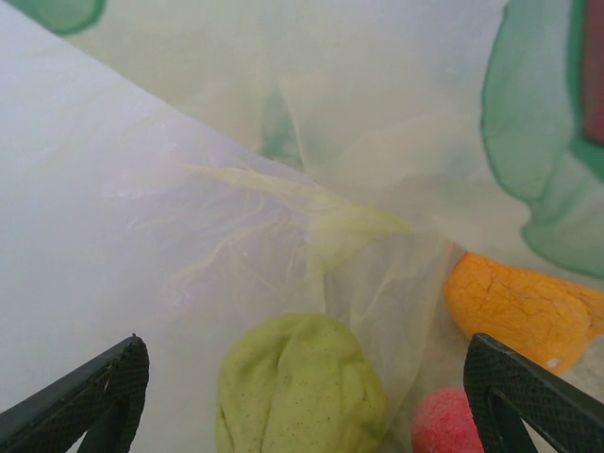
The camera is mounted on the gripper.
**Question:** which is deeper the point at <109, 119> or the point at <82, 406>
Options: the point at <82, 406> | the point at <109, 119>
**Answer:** the point at <109, 119>

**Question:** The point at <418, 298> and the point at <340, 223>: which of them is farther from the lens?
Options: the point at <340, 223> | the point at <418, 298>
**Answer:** the point at <340, 223>

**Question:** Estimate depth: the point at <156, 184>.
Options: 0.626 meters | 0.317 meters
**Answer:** 0.317 meters

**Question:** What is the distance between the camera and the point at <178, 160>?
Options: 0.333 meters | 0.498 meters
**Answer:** 0.333 meters

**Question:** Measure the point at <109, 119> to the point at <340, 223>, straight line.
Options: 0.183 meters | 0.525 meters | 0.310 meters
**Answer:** 0.310 meters

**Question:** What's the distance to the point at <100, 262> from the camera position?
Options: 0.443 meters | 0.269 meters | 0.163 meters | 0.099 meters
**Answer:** 0.269 meters

